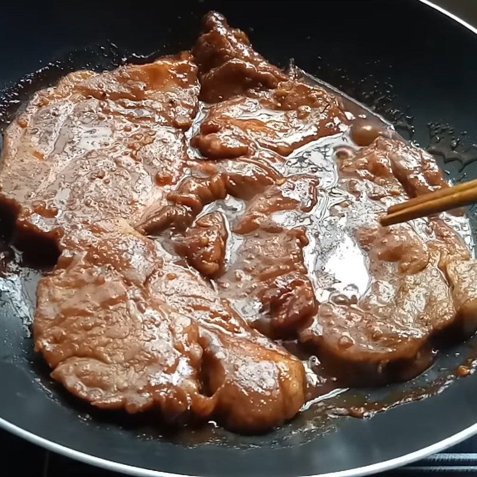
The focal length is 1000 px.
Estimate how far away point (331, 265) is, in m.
0.489
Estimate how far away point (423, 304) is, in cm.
47.1
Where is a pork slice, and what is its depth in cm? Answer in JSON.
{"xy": [158, 340], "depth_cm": 43.3}
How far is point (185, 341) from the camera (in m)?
0.436
